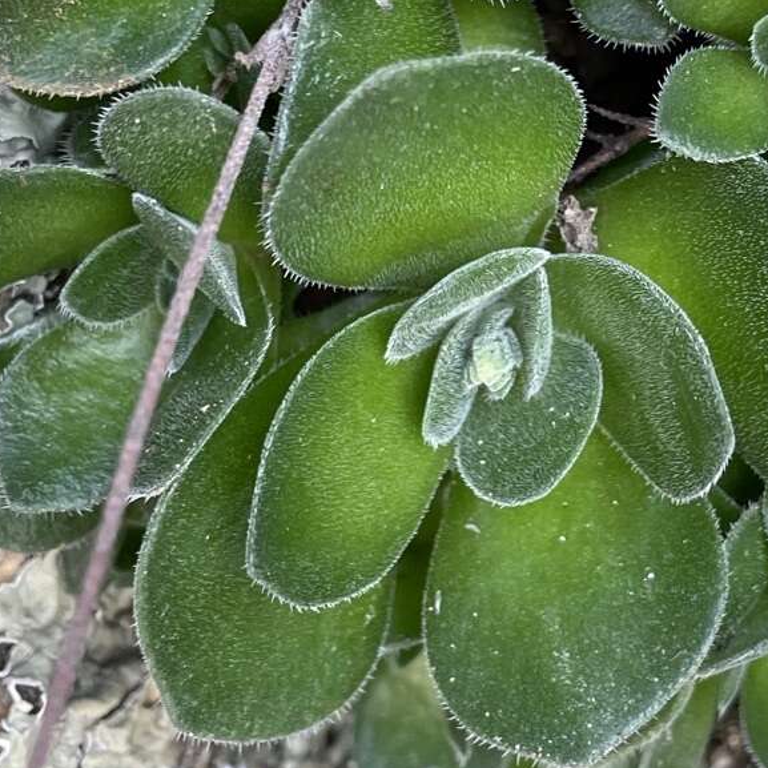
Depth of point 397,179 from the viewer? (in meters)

0.142 meters

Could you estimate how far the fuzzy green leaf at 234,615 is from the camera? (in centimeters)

15.0 centimeters

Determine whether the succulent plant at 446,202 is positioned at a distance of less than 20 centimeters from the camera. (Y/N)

Y

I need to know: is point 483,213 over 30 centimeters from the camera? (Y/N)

N

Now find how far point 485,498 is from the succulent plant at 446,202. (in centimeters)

1.8 centimeters

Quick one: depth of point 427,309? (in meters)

0.144 meters

